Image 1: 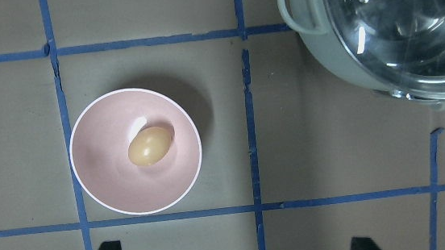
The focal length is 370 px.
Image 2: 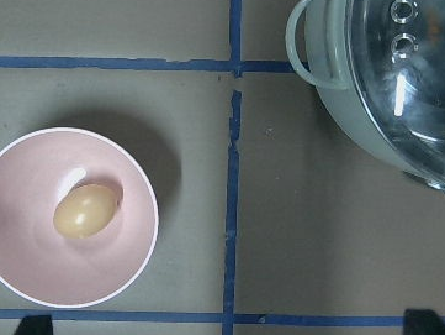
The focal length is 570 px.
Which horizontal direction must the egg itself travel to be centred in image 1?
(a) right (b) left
a
